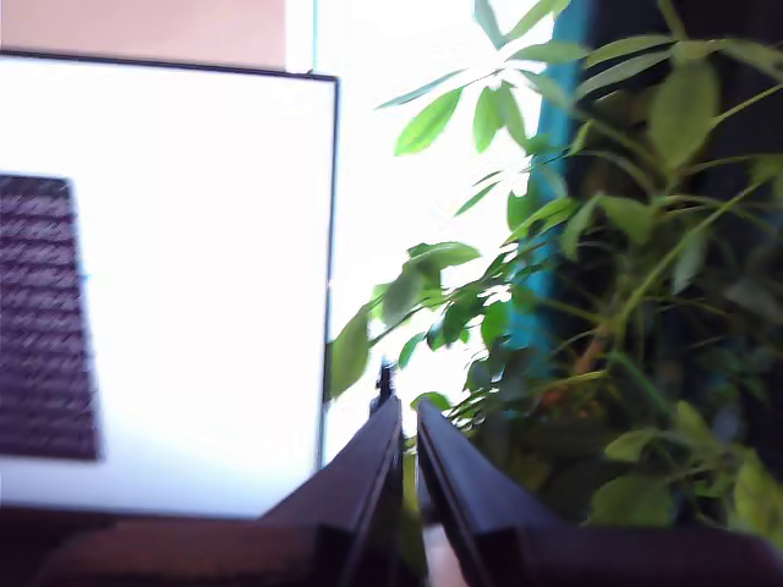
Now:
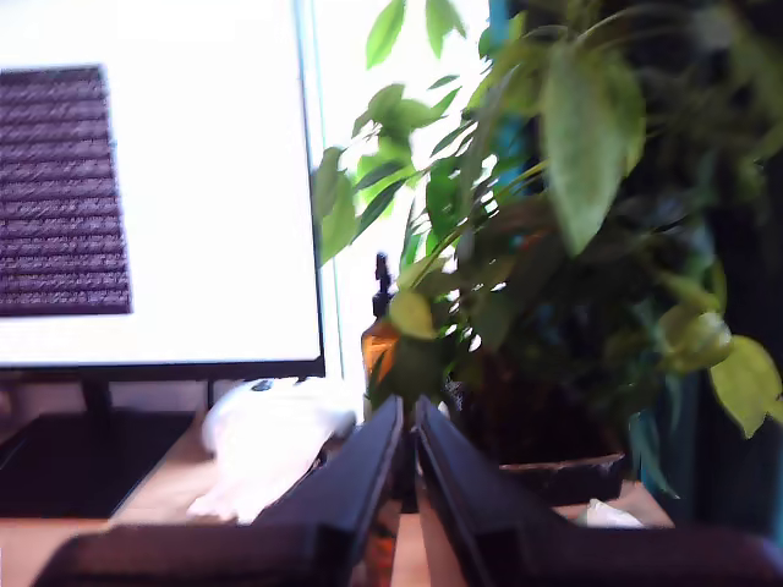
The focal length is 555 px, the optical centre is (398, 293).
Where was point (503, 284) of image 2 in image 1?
hidden
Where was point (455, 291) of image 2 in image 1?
hidden
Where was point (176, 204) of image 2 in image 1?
[155, 357]
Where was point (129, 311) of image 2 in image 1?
[97, 461]
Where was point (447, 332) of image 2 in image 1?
hidden
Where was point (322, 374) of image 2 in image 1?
hidden
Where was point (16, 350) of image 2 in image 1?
out of view
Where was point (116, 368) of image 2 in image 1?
[79, 510]
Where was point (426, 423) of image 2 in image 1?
on the gripper
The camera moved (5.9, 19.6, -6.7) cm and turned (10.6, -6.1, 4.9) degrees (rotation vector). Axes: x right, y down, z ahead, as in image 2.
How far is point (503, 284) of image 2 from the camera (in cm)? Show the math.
Match in image 1: hidden, so can't triangulate
Depth by eye ≈ 40.0 cm
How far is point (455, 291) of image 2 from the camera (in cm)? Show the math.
Match in image 1: hidden, so can't triangulate
Depth by eye ≈ 43.4 cm
